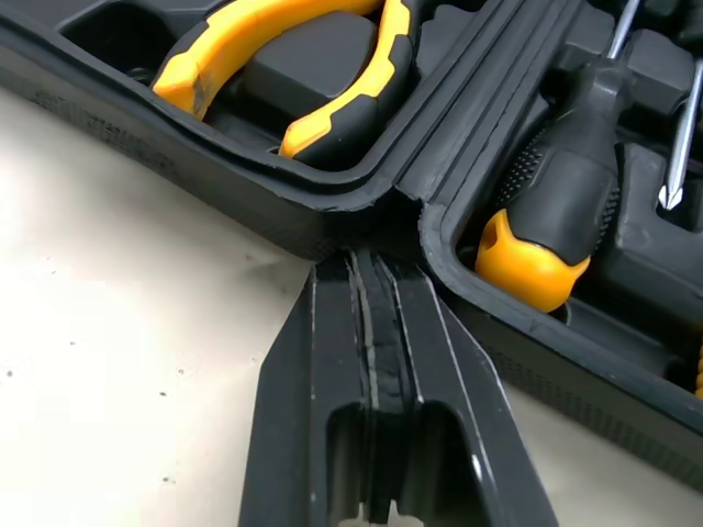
As for the surface at (523, 215) and the surface at (664, 52), the farther away is the surface at (664, 52).
In camera coordinates, the surface at (167, 444) has a depth of 4 in.
Out of the surface at (548, 245) and the surface at (385, 486), closest to the camera is the surface at (385, 486).
